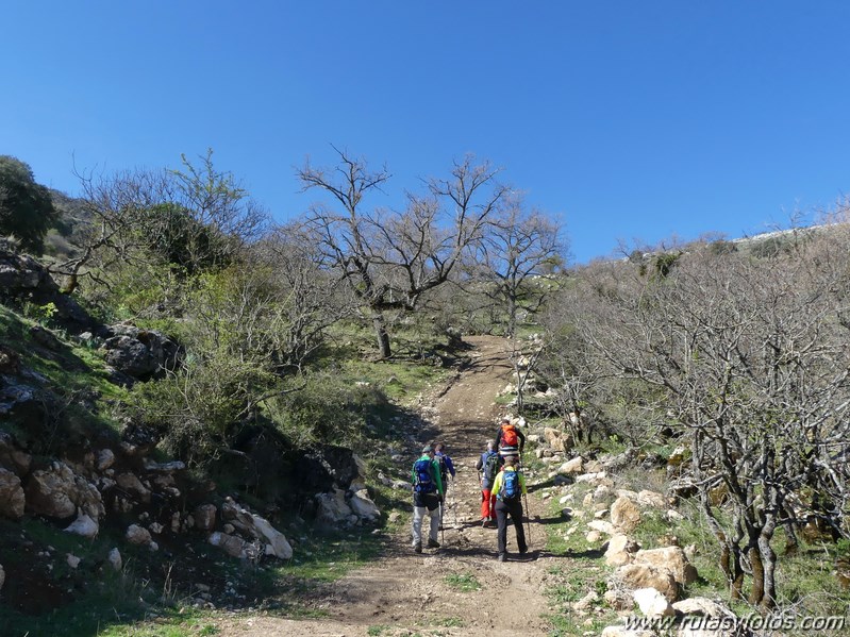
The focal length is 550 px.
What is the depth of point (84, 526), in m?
5.809
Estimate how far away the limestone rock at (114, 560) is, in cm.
567.0
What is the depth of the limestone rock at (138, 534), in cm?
640.2
